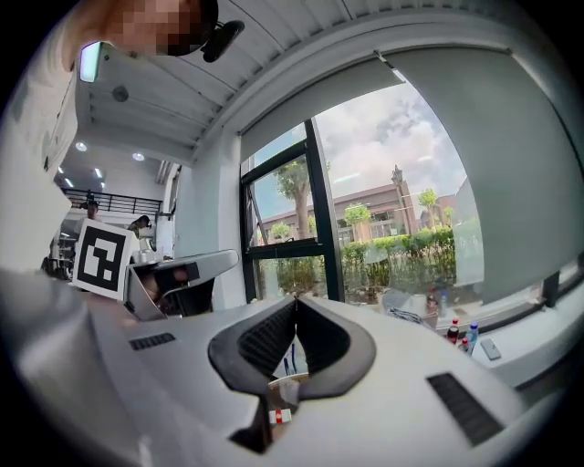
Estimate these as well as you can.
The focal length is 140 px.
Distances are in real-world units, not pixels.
| est. distance point (392, 181) to point (306, 251) | 714mm. |
| 3D distance between point (304, 254) and point (240, 125) | 1670mm. |
| point (232, 262) distance from point (286, 108) | 1507mm. |
| closer to viewer point (232, 262) vs point (240, 125) | Point (232, 262). |
